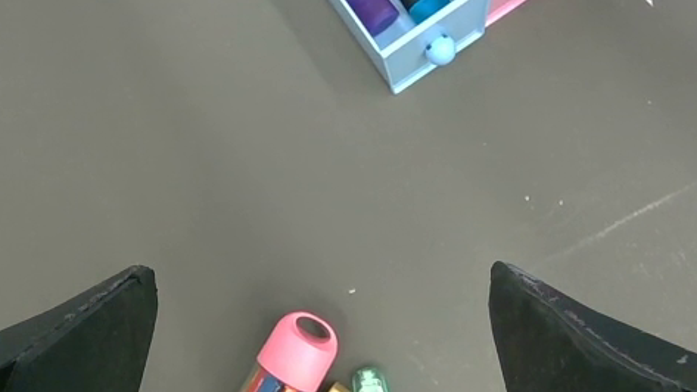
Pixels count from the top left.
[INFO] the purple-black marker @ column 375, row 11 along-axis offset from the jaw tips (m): 0.271
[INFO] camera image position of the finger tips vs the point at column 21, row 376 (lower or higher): higher
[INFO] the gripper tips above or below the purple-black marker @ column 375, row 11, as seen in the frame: below
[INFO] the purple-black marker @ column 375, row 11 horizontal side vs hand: right
